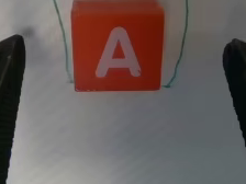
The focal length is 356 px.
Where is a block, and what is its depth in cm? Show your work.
Pixel: (117, 45)
Endpoints: (73, 44), (163, 44)
Apparent size = 163 − 73 = 90 px
Real size ≈ 2.9 cm
Depth = focal length × real size / apparent size = 356 × 2.9 / 90 = 11.5 cm
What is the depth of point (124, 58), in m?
0.12
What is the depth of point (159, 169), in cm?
15.6
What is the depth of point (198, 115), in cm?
14.4
